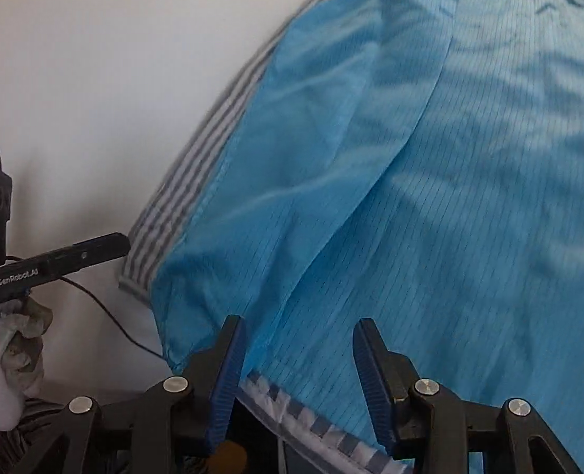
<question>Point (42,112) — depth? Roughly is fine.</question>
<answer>11 inches, roughly.</answer>
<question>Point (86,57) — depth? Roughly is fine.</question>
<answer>11 inches, roughly.</answer>
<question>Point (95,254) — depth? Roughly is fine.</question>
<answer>8 inches, roughly.</answer>
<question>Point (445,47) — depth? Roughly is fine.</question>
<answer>9 inches, roughly.</answer>
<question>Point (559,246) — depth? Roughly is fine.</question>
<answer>5 inches, roughly.</answer>
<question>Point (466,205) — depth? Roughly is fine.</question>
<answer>7 inches, roughly.</answer>
